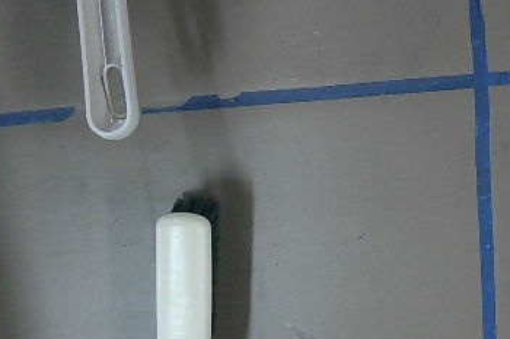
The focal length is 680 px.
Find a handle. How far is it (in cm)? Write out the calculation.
Pixel: (111, 102)
Edge pixels: (80, 42), (129, 36)
Apparent size = sqrt((129 - 80)^2 + (42 - 36)^2) = 49 px
Real size ≈ 3.2 cm
Depth = focal length * real size / apparent size = 680 * 3.2 / 49 = 44.4 cm
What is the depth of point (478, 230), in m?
0.499
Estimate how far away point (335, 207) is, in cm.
50.6
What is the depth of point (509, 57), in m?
0.474
